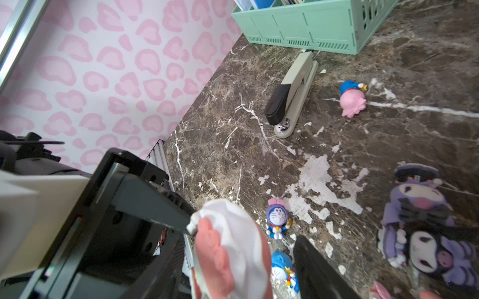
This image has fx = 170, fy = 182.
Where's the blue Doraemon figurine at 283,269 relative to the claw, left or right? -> right
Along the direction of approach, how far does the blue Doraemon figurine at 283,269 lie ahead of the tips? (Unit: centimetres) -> approx. 6.1 cm
